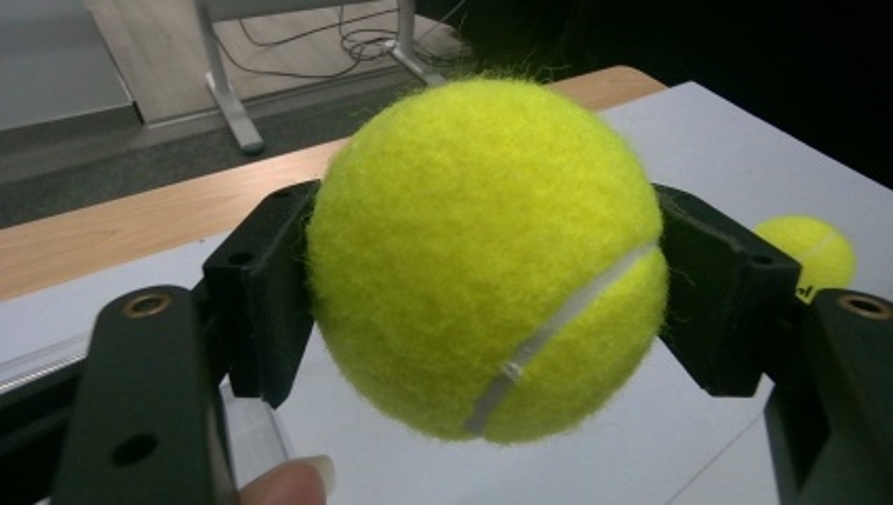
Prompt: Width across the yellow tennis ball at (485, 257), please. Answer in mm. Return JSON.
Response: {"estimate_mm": 67}

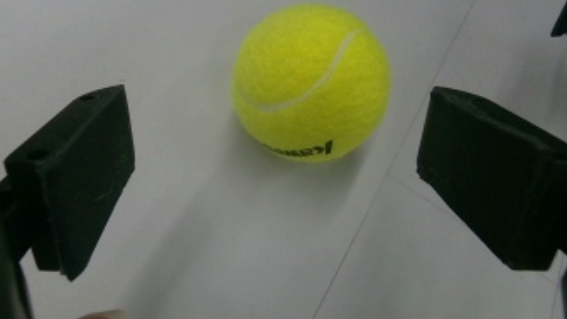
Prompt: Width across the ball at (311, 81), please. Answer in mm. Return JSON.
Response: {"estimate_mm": 62}

